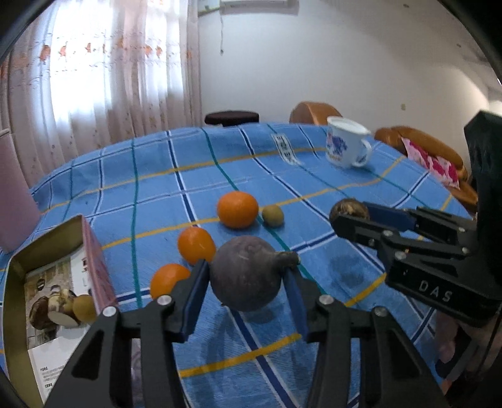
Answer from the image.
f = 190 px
(1) Which way should the camera pan to bring the open pink tin at [94, 267] to the middle of the frame: right or left?
Solution: left
(2) Imagine walking toward the camera from a point far beyond both objects along its line of sight. Which would you reach first, the small green-brown fruit at [273, 215] or the round purple fruit at [246, 276]?
Solution: the small green-brown fruit
(3) A shout from the camera bounces off each object. Which of the round purple fruit at [246, 276] or the small green-brown fruit at [273, 215] sends its echo back quicker?
Solution: the round purple fruit
